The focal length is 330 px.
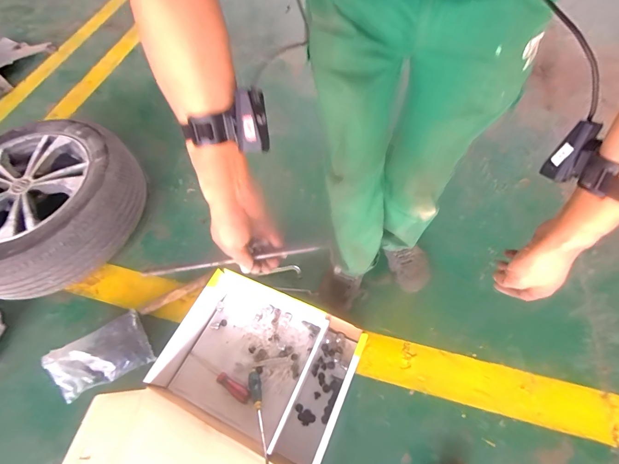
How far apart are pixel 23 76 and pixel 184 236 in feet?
4.947

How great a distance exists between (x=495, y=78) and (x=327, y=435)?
2.411 feet

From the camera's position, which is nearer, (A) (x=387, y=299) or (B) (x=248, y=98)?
(B) (x=248, y=98)

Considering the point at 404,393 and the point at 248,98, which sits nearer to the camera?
the point at 248,98

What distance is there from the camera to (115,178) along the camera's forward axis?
1.040 meters

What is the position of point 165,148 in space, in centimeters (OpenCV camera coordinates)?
(-57.8, -33.5, 132.3)

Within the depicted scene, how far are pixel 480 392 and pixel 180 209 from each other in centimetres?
107.9

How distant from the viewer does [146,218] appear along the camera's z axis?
3.852 ft

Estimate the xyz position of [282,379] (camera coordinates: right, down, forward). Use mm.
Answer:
(-72, 387, 866)

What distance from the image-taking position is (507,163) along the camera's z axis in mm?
1177

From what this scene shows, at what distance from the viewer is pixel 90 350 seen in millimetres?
879

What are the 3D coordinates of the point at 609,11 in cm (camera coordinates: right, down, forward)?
(151.0, -111.1, 166.5)

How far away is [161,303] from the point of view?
987mm

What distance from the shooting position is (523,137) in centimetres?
121.4

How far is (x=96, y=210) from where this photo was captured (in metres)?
0.972

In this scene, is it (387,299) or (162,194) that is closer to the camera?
(387,299)

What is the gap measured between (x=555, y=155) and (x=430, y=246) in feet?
2.224

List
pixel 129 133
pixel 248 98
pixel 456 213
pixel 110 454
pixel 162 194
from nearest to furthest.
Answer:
pixel 248 98, pixel 110 454, pixel 456 213, pixel 162 194, pixel 129 133

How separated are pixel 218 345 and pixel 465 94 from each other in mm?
829

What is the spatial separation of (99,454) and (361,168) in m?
0.853

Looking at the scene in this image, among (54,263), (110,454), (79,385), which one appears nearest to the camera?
(110,454)

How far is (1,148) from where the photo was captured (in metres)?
1.102

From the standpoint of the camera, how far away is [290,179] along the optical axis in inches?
48.53
